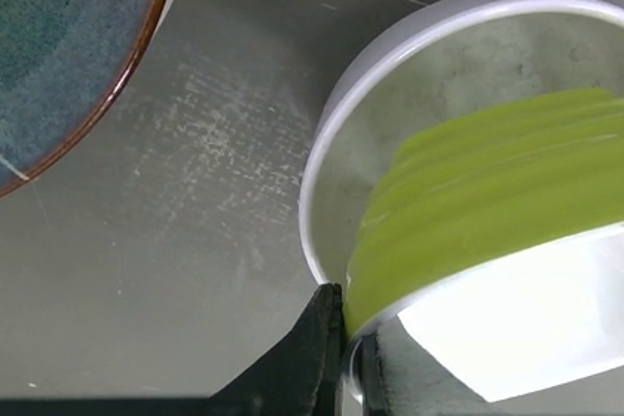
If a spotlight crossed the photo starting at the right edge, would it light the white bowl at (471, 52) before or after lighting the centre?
before
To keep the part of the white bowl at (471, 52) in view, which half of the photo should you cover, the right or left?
left
